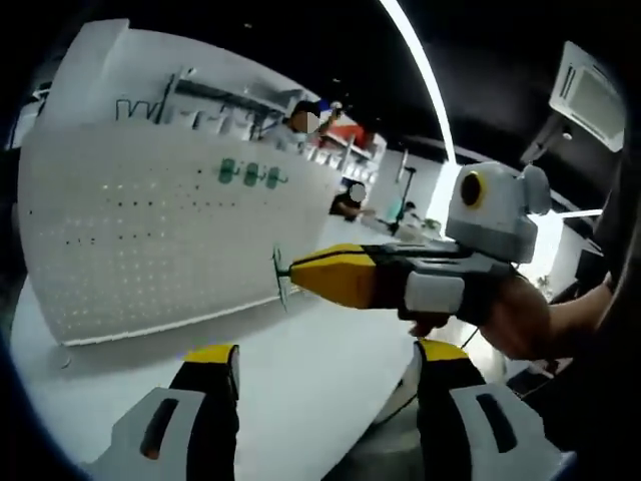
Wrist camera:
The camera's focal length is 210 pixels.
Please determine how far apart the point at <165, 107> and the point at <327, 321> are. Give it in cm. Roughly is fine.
Around 216 cm.
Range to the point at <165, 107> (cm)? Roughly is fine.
Around 122 cm.
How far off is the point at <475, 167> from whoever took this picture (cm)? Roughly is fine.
Around 12 cm.
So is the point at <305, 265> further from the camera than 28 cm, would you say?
No.
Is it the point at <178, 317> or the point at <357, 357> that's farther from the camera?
The point at <357, 357>.
